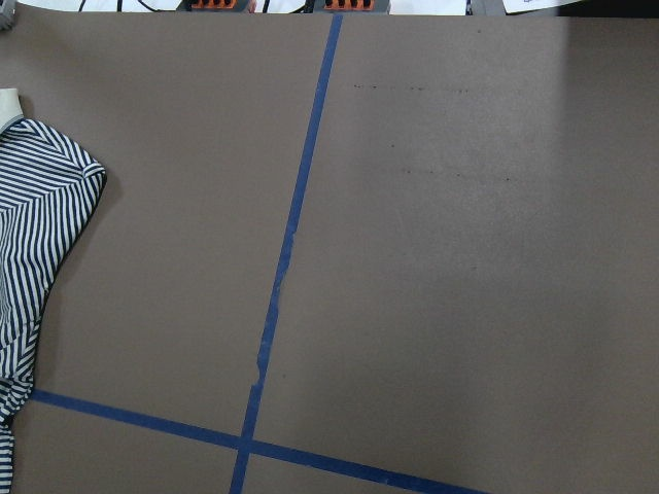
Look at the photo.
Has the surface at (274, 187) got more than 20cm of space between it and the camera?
Yep

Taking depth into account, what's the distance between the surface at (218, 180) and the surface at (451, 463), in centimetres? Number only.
30.8

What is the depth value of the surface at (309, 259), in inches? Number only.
16.0

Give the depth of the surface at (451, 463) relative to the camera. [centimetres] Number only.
34.5

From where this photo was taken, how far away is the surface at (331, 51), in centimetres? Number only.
45.8

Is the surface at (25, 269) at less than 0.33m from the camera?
Nope

